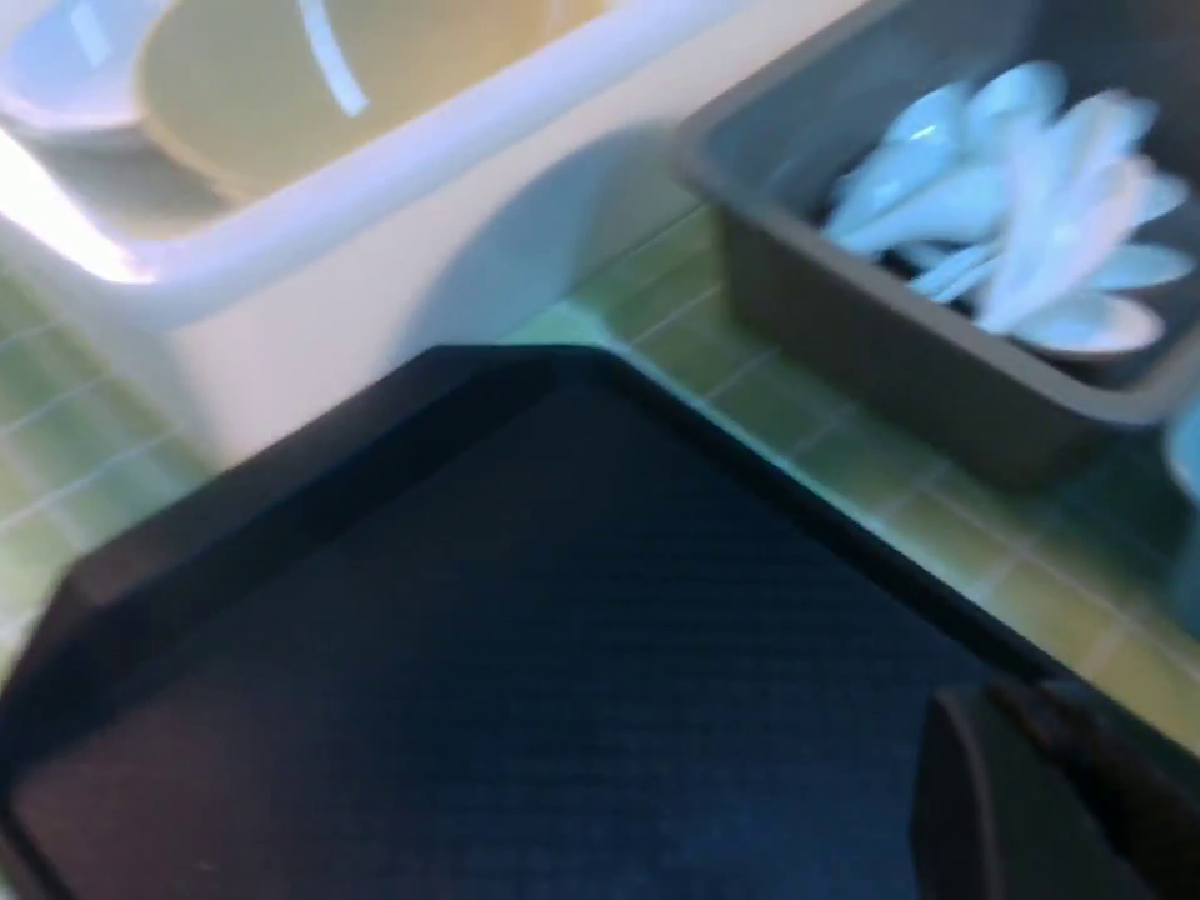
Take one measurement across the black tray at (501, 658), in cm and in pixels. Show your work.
Actual span ≈ 32.8 cm
Edge pixels: (40, 624), (1000, 624)
Span in pixels = 1000 - 40 = 960 px
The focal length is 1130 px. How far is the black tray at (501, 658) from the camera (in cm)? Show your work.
Distance = focal length × actual span / span in pixels = 1130 × 32.8 / 960 = 38.6 cm
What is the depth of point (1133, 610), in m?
0.42
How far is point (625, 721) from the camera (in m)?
0.39
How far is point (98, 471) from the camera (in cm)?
46.4
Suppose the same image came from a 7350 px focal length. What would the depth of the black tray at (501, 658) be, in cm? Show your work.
Distance = focal length × actual span / span in pixels = 7350 × 32.8 / 960 = 251.1 cm
